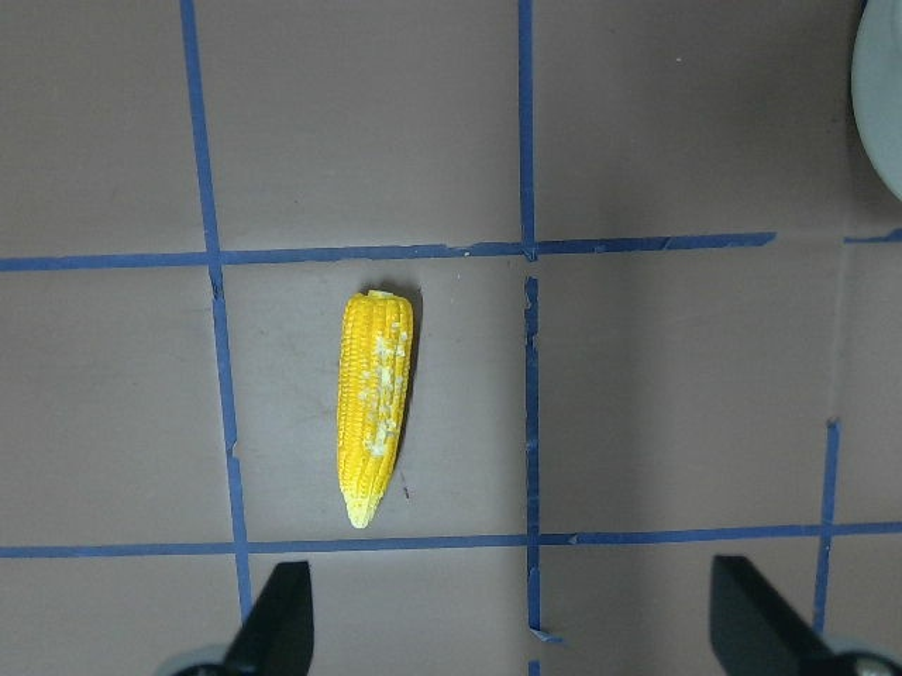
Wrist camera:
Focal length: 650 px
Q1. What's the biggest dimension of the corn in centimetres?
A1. ~18.4 cm

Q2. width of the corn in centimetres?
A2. ~4.8 cm

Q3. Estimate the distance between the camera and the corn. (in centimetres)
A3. ~46.4 cm

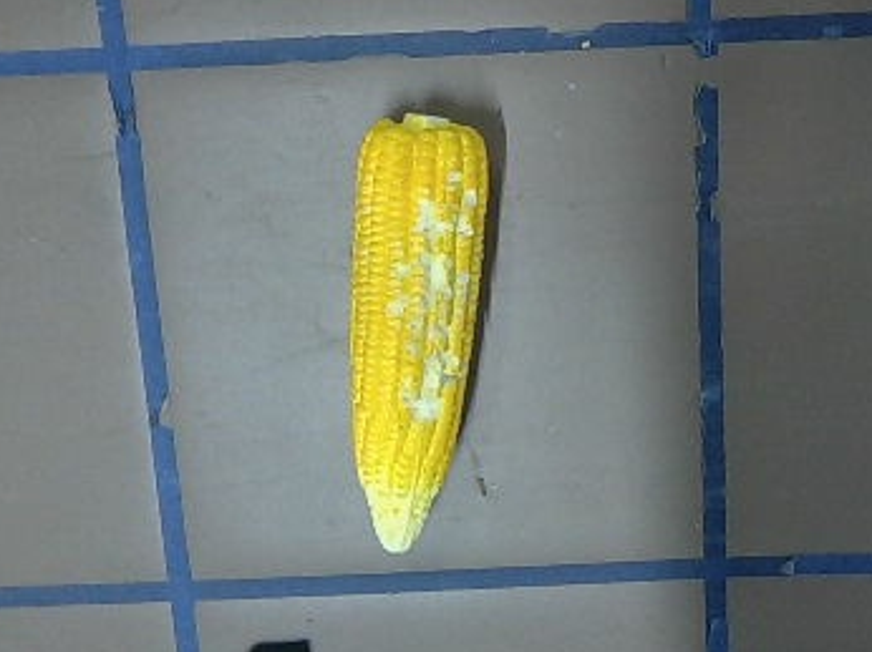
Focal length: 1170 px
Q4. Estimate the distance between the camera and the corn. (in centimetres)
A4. ~44.4 cm

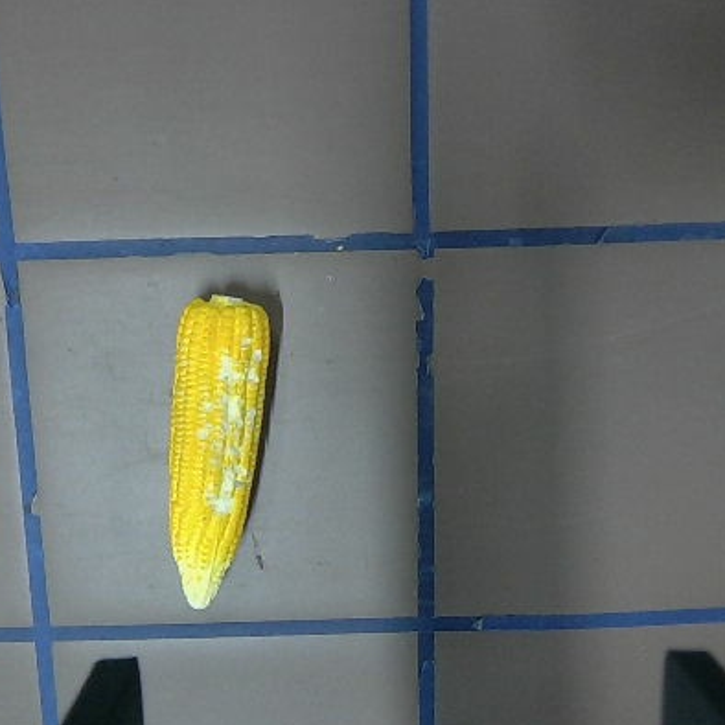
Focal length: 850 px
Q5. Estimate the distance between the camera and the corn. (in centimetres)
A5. ~45.9 cm

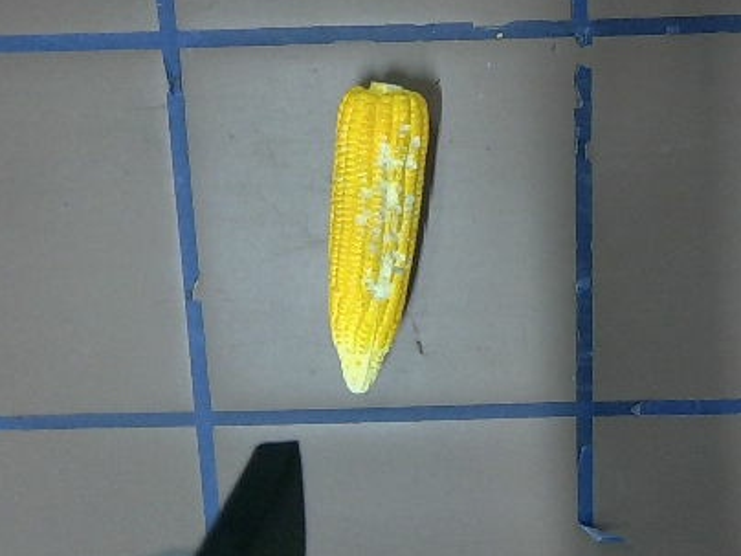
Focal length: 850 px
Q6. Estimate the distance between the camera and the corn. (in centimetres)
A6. ~46.4 cm

